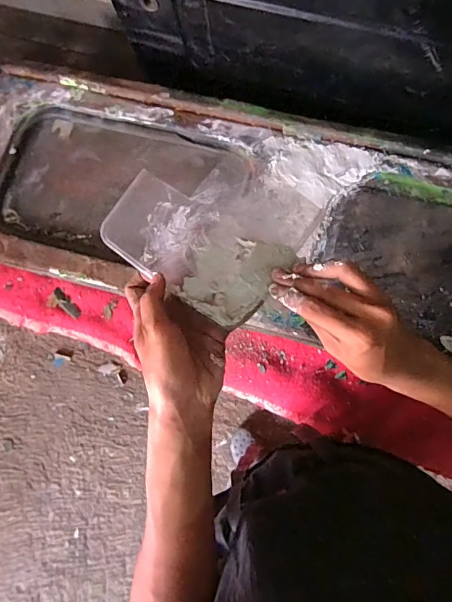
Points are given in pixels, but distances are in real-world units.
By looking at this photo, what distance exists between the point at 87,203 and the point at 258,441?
0.870 m

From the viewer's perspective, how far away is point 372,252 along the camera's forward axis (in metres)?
0.697

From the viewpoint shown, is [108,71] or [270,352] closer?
[270,352]

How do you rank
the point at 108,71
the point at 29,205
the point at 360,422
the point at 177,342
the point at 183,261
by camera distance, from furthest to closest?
1. the point at 108,71
2. the point at 29,205
3. the point at 360,422
4. the point at 183,261
5. the point at 177,342

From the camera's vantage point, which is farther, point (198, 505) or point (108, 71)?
point (108, 71)

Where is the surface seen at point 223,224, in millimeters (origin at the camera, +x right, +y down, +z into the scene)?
(-2, -73, 397)

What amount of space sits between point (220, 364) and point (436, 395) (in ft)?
0.630

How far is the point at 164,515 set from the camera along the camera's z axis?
1.189ft

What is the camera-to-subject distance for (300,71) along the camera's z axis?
0.687 m

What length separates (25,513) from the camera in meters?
1.381

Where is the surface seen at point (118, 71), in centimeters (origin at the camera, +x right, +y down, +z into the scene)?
(-22.6, -48.9, 88.9)

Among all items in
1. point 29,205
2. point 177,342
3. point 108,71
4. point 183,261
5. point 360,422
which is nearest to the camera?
point 177,342

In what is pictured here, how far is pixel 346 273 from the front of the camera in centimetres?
34.5

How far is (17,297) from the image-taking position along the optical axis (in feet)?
2.650

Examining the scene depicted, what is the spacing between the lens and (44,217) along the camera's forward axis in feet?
2.553

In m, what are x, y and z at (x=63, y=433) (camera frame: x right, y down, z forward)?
(-0.517, 0.420, 1.409)

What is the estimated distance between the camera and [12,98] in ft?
2.621

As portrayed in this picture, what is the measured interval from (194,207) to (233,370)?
0.410 m

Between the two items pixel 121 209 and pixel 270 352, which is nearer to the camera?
pixel 121 209

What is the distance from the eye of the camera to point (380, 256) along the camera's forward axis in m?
0.693

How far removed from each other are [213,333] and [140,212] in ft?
0.454

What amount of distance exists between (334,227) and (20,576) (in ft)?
4.539

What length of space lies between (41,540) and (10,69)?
1301 mm
